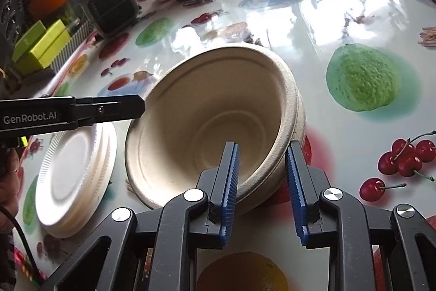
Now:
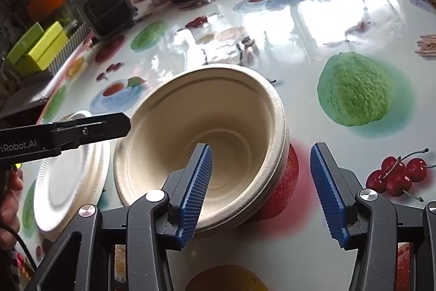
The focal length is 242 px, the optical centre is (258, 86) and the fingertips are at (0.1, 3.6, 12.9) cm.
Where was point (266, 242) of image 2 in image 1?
[282, 226]
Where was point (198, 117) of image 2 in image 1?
[209, 100]
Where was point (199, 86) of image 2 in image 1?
[210, 67]
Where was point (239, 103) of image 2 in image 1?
[251, 82]
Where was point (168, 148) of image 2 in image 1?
[180, 135]
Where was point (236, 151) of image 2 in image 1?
[250, 131]
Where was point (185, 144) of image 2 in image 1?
[197, 130]
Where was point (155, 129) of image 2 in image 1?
[166, 116]
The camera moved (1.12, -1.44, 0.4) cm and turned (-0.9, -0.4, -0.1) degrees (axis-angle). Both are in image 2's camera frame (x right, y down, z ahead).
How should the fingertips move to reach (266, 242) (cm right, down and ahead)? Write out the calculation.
In image 1: (282, 226)
Lens distortion: too large to triangulate
Depth ≈ 14.4 cm
Right of the camera ≈ 0.6 cm
Down from the camera ≈ 10.8 cm
Offset = (right, down, depth) - fingertips = (0.6, 10.8, 14.4) - (0.1, 3.6, 12.9) = (0.5, 7.2, 1.5) cm
Between the fingers? no
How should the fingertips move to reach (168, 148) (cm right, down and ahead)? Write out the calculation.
In image 1: (180, 135)
Lens distortion: too large to triangulate
Depth ≈ 19.0 cm
Right of the camera ≈ -7.6 cm
Down from the camera ≈ 5.2 cm
Offset = (right, down, depth) - fingertips = (-7.6, 5.2, 19.0) - (0.1, 3.6, 12.9) = (-7.7, 1.6, 6.1) cm
Between the fingers? no
